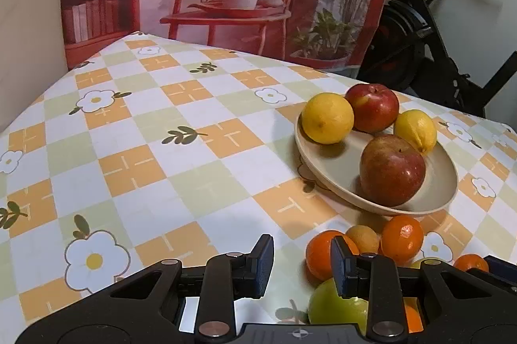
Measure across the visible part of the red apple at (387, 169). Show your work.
True size ≈ 6.1 cm
Edge pixels: (365, 147), (413, 195)
Size in pixels = sqrt((413 - 365)^2 + (195 - 147)^2) = 68 px
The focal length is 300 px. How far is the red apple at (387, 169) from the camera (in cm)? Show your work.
Distance from the camera = focal length * true size / size in pixels = 300 * 6.1 / 68 = 26.9 cm
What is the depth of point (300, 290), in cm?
20.2
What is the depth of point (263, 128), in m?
0.332
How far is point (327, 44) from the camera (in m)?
1.138
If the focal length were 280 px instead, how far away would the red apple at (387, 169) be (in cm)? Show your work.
Distance from the camera = focal length * true size / size in pixels = 280 * 6.1 / 68 = 25.1 cm
